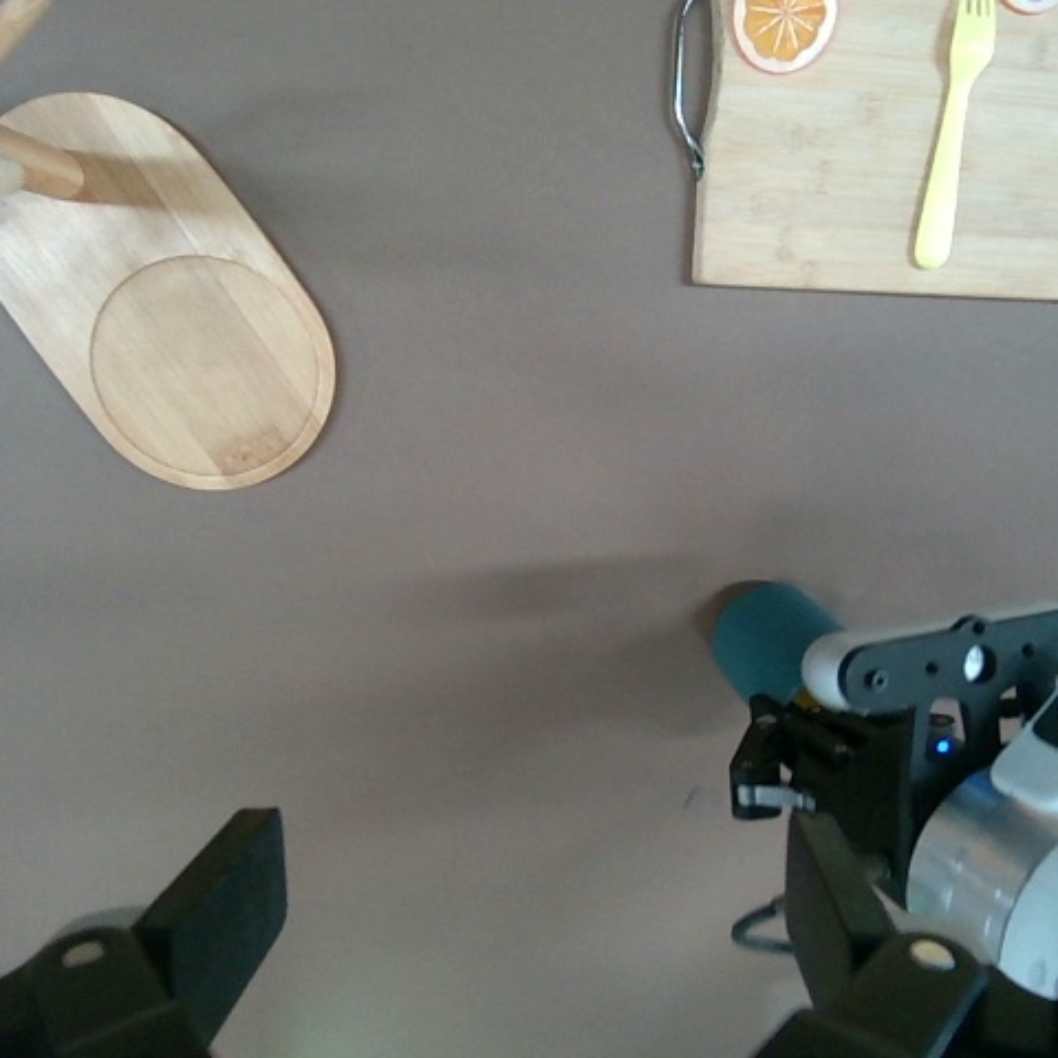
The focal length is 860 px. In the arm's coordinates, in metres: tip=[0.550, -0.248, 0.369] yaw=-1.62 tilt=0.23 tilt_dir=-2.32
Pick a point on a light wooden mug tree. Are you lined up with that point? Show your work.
Light wooden mug tree: at (113, 243)
Where the gripper would land: (464, 501)
Error right in the image ≈ -0.177 m
Error up in the image ≈ 0.151 m
Image right, in the arm's axes = (cos(yaw), sin(yaw)) = (cos(-1.62), sin(-1.62)) = (-0.049, -0.999)
Image up, in the arm's axes = (-sin(yaw), cos(yaw)) = (0.999, -0.049)
Move = error right · image right + error up · image up = -0.177 · (-0.049, -0.999) + 0.151 · (0.999, -0.049) = (0.160, 0.169) m
Goal = tip + move = (0.550, -0.248) + (0.160, 0.169) = (0.710, -0.079) m
Distance to move = √(0.160² + 0.169²) = 0.233 m
Lined up (within 0.02 m)? 0.233 ≥ 0.02, so no
